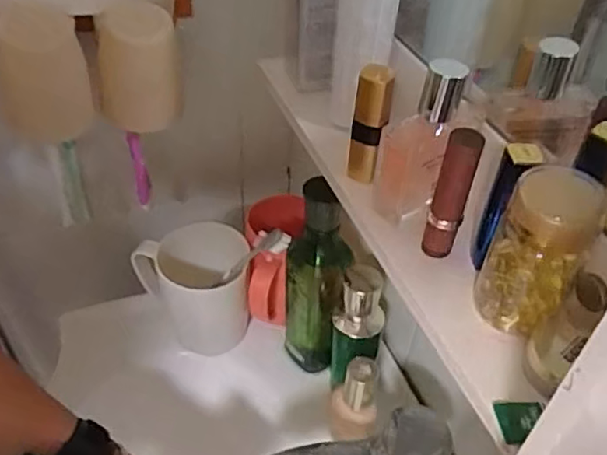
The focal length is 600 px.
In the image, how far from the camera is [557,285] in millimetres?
301

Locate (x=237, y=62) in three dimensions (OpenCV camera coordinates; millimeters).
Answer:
(-75, -188, 683)

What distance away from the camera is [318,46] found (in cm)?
47.7

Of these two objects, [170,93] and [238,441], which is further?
[238,441]

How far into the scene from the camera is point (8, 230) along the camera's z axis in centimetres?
73.4

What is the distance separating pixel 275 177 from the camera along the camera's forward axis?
2.655 ft

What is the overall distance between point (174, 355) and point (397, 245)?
336 mm

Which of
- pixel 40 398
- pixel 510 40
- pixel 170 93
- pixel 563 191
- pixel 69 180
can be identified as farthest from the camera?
pixel 510 40

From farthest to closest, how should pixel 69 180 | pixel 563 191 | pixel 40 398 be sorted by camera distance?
1. pixel 69 180
2. pixel 40 398
3. pixel 563 191

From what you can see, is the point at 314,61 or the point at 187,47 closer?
the point at 314,61

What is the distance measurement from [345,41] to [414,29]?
92mm

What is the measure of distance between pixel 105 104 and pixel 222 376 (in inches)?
11.53

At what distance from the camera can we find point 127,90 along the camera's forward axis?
0.517 meters

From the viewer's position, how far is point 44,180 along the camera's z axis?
647mm

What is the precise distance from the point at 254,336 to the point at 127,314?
0.137 metres

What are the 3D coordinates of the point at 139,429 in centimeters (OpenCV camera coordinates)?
(-16.9, 20.8, 61.1)

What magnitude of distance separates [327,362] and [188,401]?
150 mm

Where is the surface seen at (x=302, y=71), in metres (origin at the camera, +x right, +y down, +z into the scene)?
(-0.001, -0.129, 0.495)

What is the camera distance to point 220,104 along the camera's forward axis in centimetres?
74.6

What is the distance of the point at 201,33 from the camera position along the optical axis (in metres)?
0.668

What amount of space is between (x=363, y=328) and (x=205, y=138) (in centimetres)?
38.9

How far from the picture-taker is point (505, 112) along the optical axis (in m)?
0.387

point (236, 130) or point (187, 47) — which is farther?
point (236, 130)
